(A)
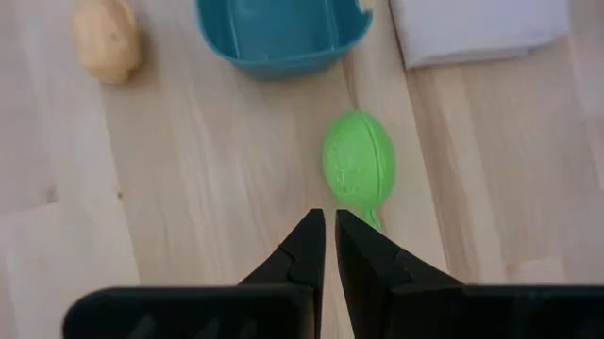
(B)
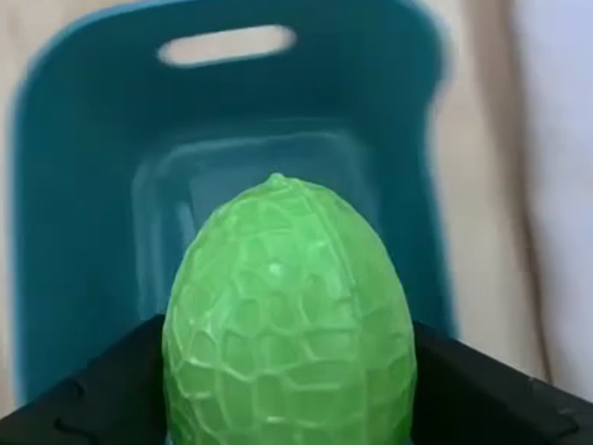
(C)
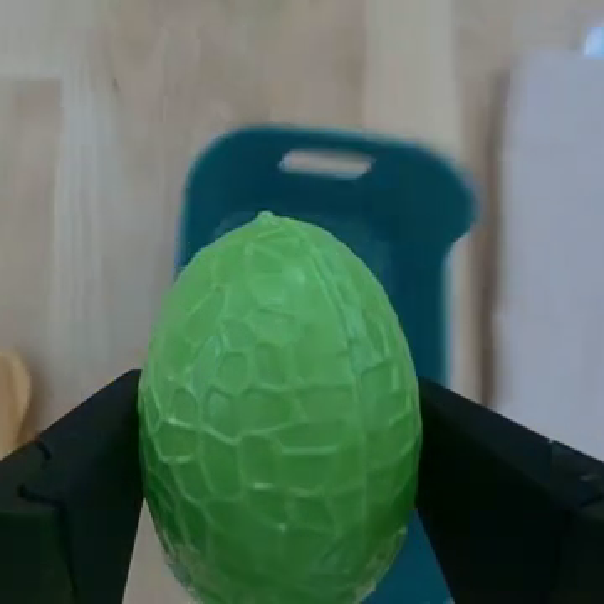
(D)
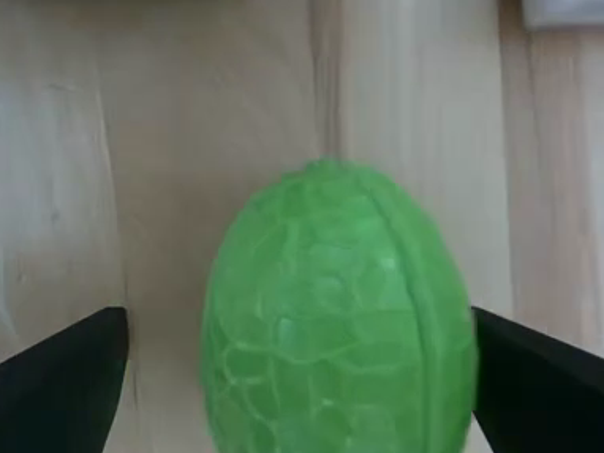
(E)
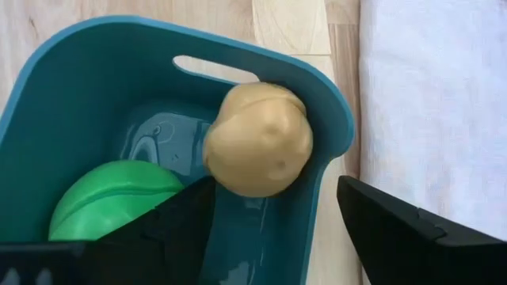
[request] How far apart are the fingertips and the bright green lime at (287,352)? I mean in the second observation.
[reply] 3.6 cm.
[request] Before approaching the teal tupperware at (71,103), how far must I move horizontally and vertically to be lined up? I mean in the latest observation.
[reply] Left: 7.6 cm, up: 3.8 cm.
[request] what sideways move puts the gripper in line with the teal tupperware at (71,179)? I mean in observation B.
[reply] Left: 5.8 cm.
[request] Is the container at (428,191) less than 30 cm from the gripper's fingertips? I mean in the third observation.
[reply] Yes.
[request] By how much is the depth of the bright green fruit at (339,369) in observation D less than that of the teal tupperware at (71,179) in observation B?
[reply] 5.3 cm.
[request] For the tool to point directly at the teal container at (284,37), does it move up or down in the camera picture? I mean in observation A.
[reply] Up.
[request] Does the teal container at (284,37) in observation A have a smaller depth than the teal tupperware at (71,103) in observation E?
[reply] No.
